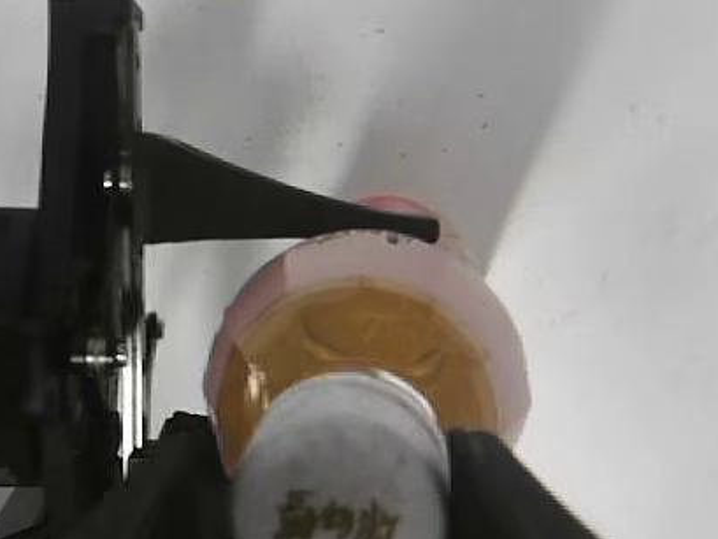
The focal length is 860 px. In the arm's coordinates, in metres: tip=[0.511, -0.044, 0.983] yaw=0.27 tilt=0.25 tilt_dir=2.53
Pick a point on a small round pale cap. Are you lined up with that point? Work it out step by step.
Small round pale cap: pixel (343, 494)
Where the gripper would land: (324, 500)
Error right in the image: about 0.003 m
Error up in the image: about 0.004 m
Image right, in the arm's axes = (cos(yaw), sin(yaw)) = (cos(0.27), sin(0.27)) = (0.964, 0.267)
Image up, in the arm's axes = (-sin(yaw), cos(yaw)) = (-0.267, 0.964)
Move = error right * image right + error up * image up = 0.003 * (0.964, 0.267) + 0.004 * (-0.267, 0.964) = (0.002, 0.005) m
Target = tip + move = (0.511, -0.044) + (0.002, 0.005) = (0.513, -0.039) m
Length of the move = sqrt(0.002^2 + 0.005^2) = 0.005 m
Lined up (within 0.02 m)? 0.005 < 0.02, so yes
